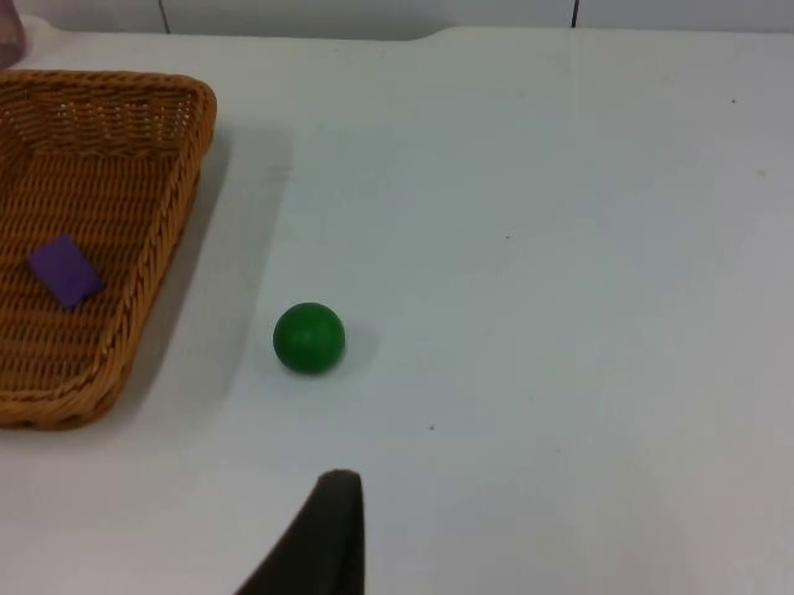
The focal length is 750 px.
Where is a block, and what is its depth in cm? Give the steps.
Pixel: (66, 272)
Endpoints: (44, 245), (85, 299)
Apparent span = √((85 - 44)² + (299 - 245)²) = 68 px
Real span ≈ 4.2 cm
Distance from the camera = focal length × real span / apparent span = 750 × 4.2 / 68 = 46.3 cm
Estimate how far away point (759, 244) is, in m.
0.538
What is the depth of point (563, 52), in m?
0.708
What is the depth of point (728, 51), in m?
0.702
